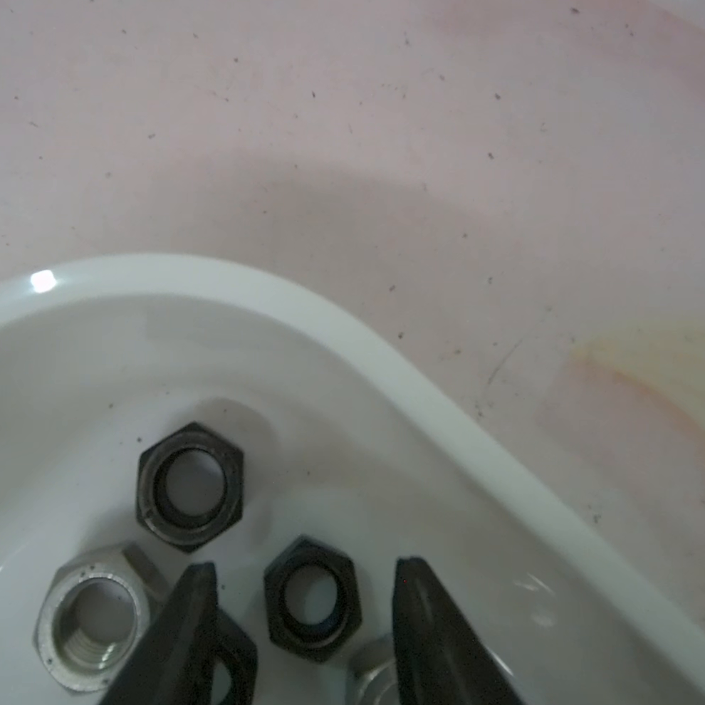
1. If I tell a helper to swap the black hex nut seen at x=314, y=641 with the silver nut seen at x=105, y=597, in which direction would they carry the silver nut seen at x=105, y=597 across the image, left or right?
right
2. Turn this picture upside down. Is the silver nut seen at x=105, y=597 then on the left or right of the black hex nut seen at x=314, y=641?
right
